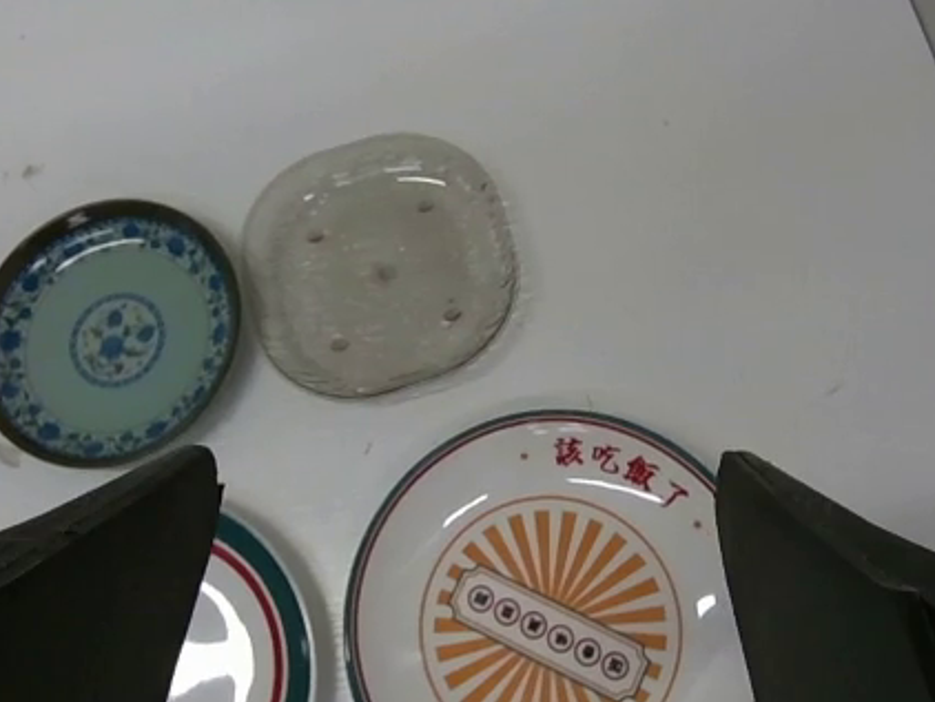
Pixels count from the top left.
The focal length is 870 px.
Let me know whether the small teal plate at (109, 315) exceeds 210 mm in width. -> No
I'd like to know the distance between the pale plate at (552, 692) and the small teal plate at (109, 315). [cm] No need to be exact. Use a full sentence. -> The distance separating the pale plate at (552, 692) and the small teal plate at (109, 315) is roughly 31 cm.
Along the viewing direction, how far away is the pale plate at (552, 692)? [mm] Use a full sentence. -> The pale plate at (552, 692) sits 407 mm from the camera.
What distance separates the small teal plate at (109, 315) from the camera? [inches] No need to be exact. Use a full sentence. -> From the viewpoint of this photo, the small teal plate at (109, 315) is 19 in away.
